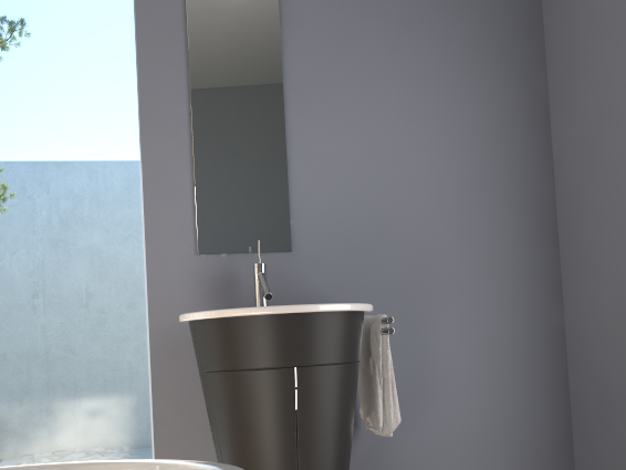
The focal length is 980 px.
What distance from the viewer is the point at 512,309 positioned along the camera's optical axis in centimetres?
392

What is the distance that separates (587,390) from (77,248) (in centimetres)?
203

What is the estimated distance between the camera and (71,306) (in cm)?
367

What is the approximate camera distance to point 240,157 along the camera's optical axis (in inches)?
148

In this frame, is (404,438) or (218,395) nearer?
(218,395)

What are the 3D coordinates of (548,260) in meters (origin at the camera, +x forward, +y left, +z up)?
(3.98, -0.97, -0.10)

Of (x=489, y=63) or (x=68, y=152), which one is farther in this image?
(x=489, y=63)

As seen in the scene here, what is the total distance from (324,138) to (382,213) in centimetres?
37

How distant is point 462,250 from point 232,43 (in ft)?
3.95

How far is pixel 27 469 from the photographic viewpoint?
197 cm

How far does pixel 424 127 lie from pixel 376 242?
20.1 inches

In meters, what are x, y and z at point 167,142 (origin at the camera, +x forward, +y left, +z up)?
(3.71, 0.54, 0.34)

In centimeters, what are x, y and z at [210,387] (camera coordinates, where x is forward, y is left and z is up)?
(313, 32, -49)

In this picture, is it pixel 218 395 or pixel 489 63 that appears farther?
pixel 489 63

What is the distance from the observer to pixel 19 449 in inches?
141

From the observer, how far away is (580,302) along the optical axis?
3.83m

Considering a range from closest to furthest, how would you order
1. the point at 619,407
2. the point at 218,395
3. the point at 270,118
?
the point at 218,395 → the point at 619,407 → the point at 270,118

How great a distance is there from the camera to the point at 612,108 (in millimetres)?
3564

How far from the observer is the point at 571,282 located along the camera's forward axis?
3900mm

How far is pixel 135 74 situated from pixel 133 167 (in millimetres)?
360

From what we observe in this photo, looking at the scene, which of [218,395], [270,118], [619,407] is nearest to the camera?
[218,395]

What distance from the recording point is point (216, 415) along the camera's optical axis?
3128 millimetres

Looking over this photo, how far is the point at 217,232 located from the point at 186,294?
0.26 metres
